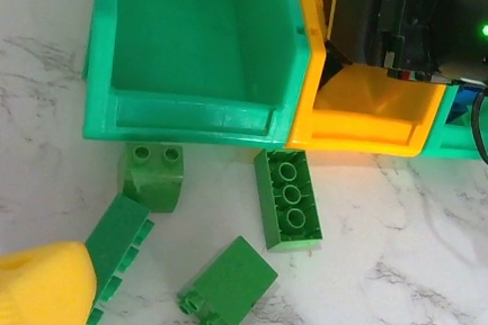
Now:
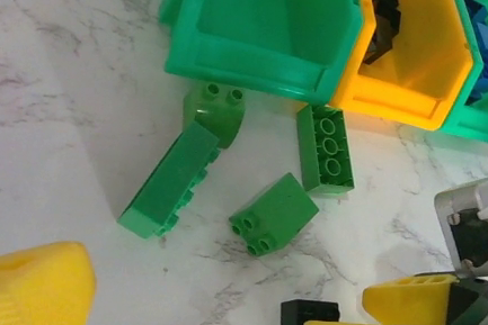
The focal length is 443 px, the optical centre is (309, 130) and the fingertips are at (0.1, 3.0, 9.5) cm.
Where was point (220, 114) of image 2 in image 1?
[153, 179]
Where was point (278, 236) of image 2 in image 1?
[229, 315]
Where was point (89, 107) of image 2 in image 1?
[1, 189]
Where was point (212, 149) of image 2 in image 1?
[143, 222]
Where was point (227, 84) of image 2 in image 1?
[161, 142]
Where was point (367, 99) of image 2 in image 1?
[330, 134]
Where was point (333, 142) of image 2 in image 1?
[294, 189]
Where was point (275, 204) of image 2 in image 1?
[224, 276]
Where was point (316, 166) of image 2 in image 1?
[275, 221]
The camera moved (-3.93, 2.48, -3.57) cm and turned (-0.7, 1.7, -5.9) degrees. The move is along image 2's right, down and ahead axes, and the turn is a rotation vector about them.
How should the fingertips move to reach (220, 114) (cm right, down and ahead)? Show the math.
Same point in image 1: (153, 179)
Lens distortion: small
Without the rotation = (153, 179) rotated by (0.7, -1.7, 5.9) degrees = (134, 157)
Shift in x = 134 − 220 = -86 px
Pixels from centre = 134 − 309 = -175 px
Depth = (focal length × move right − pixels from centre × move ahead) / shift = (443 × (-3.93) − (-175) × (-3.57)) / (-86) = (-1740.99 − 624.75) / (-86) = -2365.74 / (-86) = 27.5 cm
Right of the camera = (x − centre x) × depth / focal length = (220 − 309) × 27.5 / 443 = -5.5 cm
Down from the camera = (y − centre y) × depth / focal length = (114 − 130) × 27.5 / 443 = -1.0 cm
Offset = (right, down, depth) − fingertips = (-5.5, -1.0, 27.5) − (0.1, 3.0, 9.5) = (-5.6, -4.0, 18.0) cm
Between the fingers? no
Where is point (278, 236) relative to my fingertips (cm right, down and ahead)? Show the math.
Same point in image 1: (229, 315)
Lens distortion: small
Without the rotation = (229, 315) rotated by (0.7, -1.7, 5.9) degrees = (197, 300)
Shift in x = 197 − 278 = -81 px
Pixels from centre = 197 − 309 = -112 px
Depth = (focal length × move right − pixels from centre × move ahead) / shift = (443 × (-3.93) − (-112) × (-3.57)) / (-81) = (-1740.99 − 399.84) / (-81) = -2140.83 / (-81) = 26.4 cm
Right of the camera = (x − centre x) × depth / focal length = (278 − 309) × 26.4 / 443 = -1.8 cm
Down from the camera = (y − centre y) × depth / focal length = (236 − 130) × 26.4 / 443 = 6.3 cm
Offset = (right, down, depth) − fingertips = (-1.8, 6.3, 26.4) − (0.1, 3.0, 9.5) = (-1.9, 3.3, 16.9) cm
Between the fingers? no
